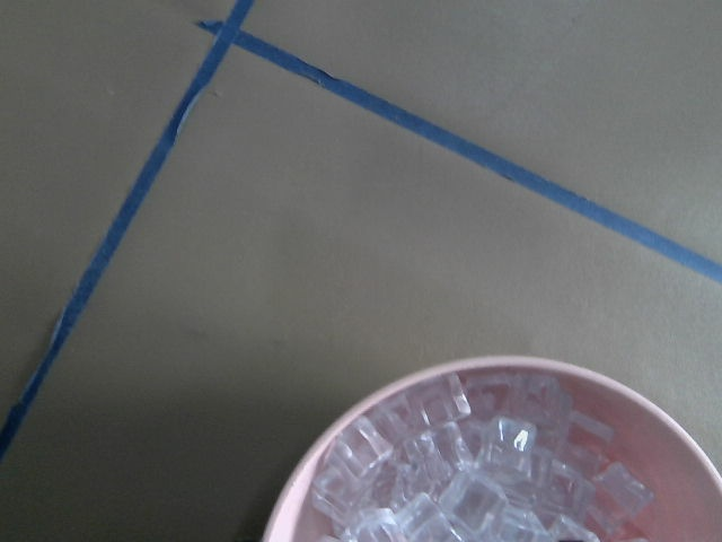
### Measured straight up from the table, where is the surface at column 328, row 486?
Its height is 55 millimeters.

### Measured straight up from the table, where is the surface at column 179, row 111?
It's 0 millimeters up.

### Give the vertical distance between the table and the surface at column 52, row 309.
It's 0 millimeters up.

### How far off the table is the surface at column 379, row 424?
Its height is 57 millimeters.

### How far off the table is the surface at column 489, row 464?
Its height is 65 millimeters.

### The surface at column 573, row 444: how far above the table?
It's 52 millimeters up.

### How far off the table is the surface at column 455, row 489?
It's 64 millimeters up.

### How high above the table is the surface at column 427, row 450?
Its height is 60 millimeters.

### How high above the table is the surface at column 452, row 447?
Its height is 62 millimeters.

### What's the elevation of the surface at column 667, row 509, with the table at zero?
Its height is 61 millimeters.

